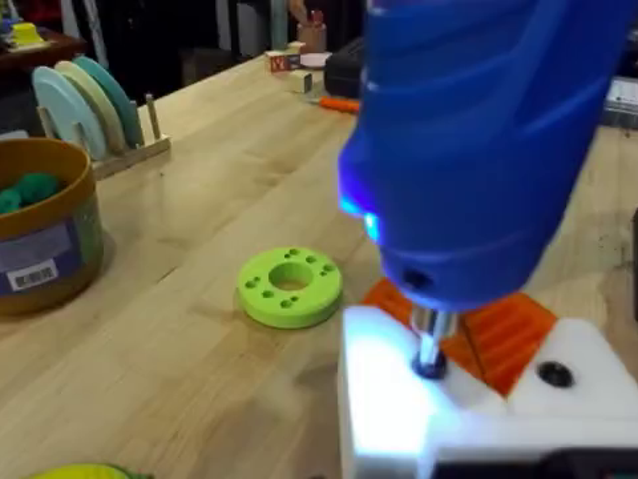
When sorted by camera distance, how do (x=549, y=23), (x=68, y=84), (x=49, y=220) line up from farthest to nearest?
(x=68, y=84) > (x=49, y=220) > (x=549, y=23)

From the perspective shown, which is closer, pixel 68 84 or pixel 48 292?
pixel 48 292

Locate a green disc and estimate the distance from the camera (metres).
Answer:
(289,286), 0.426 metres

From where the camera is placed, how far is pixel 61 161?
0.446 m

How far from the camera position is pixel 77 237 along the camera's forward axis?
15.29 inches

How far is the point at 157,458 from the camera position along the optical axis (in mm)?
300

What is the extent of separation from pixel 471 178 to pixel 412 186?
1.3 centimetres

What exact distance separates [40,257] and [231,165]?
294 mm

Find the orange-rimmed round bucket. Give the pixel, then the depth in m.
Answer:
(1, 226), 0.341 m

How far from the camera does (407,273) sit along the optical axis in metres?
0.127

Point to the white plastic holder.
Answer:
(473, 406)

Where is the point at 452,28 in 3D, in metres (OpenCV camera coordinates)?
(0.025, -0.039, 0.090)

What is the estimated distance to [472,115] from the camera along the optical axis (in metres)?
0.095

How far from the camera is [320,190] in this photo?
57.2cm

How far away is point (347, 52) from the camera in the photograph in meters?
0.838

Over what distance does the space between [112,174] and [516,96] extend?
0.587 meters

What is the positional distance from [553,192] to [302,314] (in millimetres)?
292

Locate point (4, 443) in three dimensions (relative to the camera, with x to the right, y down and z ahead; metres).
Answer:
(-0.199, 0.129, 0.307)

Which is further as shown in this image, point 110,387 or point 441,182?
point 110,387

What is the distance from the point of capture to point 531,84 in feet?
0.290
